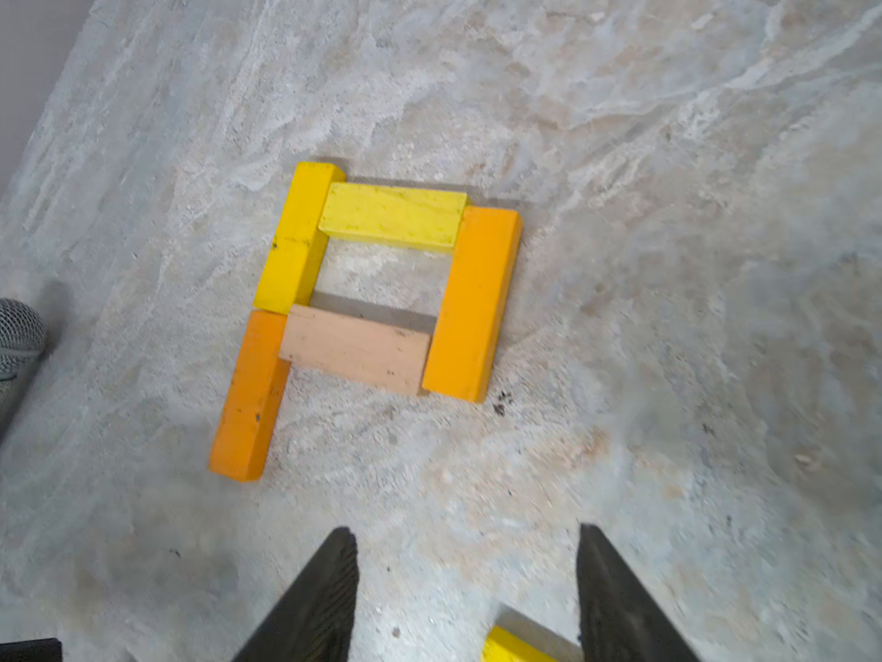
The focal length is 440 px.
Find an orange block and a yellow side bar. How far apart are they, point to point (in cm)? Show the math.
Orange block: pixel (255, 390), depth ≈ 25.3 cm
Yellow side bar: pixel (294, 258), depth ≈ 26.6 cm
Gap across the image ≈ 7.4 cm
Depth gap = 26.6 - 25.3 = 1.3 cm
Distance = sqrt(gap across the image^2 + depth gap^2) = sqrt(7.4^2 + 1.3^2) = 7.5 cm
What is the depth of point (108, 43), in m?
0.434
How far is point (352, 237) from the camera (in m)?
0.263
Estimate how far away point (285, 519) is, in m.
0.242
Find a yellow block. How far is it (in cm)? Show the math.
Pixel: (475, 293)
Edge pixels: (452, 396), (493, 209)
Span in pixels = sqrt((493 - 452)^2 + (396 - 209)^2) = 191 px
True span ≈ 9.1 cm
Depth = focal length * true span / span in pixels = 440 * 9.1 / 191 = 21.0 cm
